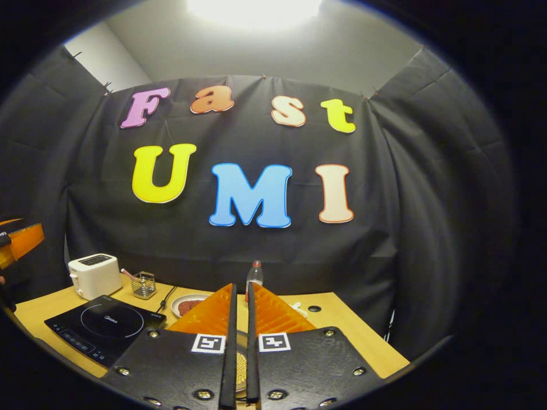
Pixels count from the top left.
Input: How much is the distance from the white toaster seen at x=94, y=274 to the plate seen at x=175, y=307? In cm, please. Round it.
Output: Around 33 cm, point to point.
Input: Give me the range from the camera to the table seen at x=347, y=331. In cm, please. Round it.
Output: The camera is 41 cm from the table seen at x=347, y=331.
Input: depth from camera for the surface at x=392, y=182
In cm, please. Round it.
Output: Roughly 76 cm from the viewpoint.
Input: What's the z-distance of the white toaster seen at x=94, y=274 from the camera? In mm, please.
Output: That's 350 mm.
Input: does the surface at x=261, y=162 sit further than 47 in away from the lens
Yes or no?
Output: no
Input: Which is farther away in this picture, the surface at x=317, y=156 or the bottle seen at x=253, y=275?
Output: The surface at x=317, y=156, it's more distant.
